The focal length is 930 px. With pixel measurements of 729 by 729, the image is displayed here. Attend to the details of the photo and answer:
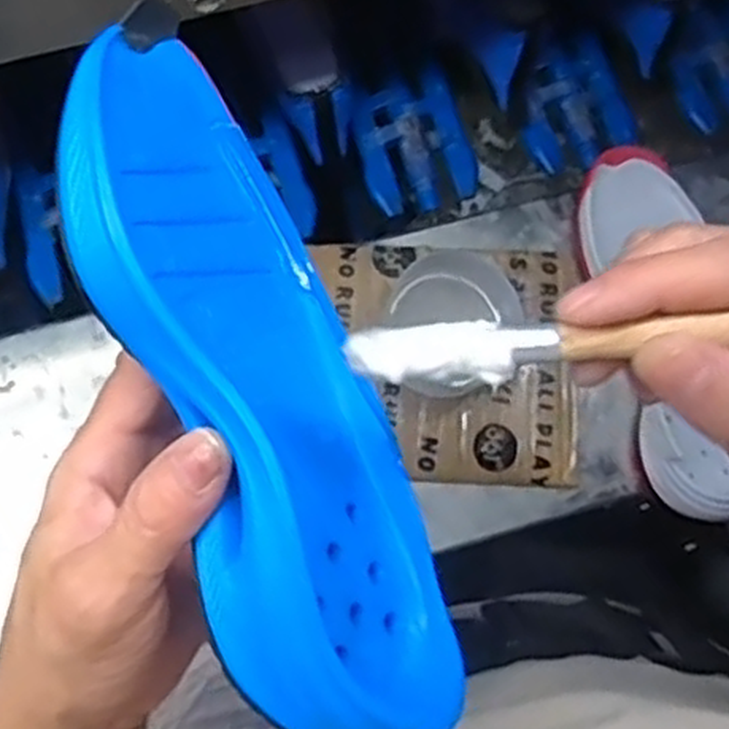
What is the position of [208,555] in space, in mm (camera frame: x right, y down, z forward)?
(-46, 55, 275)

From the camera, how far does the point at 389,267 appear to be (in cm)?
71.9

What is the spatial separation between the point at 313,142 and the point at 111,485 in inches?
19.57

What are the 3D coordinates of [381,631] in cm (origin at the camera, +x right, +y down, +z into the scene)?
(0.5, 8.2, 29.8)

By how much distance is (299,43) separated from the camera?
0.703m

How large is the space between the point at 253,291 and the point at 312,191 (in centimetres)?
47.9

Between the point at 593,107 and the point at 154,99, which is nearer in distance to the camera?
the point at 154,99

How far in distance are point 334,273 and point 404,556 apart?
1.401 ft

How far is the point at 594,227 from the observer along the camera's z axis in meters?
0.733

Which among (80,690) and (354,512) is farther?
(354,512)

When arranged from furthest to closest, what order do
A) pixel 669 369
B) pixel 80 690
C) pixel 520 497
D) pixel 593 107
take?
pixel 593 107, pixel 520 497, pixel 80 690, pixel 669 369

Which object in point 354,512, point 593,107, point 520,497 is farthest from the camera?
point 593,107

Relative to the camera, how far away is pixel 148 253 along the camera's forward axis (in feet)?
0.904

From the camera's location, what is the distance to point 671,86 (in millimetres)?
841

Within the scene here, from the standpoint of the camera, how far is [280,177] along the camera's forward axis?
777 millimetres

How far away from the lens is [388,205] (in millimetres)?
779

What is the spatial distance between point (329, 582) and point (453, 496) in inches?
16.98

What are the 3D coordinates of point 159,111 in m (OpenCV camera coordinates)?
(-0.068, -0.084, 0.298)

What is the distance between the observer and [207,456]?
0.876 feet

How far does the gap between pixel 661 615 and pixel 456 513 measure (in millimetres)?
269

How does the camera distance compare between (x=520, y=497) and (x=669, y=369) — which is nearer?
(x=669, y=369)

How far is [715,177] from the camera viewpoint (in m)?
0.783

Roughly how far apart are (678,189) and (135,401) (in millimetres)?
554
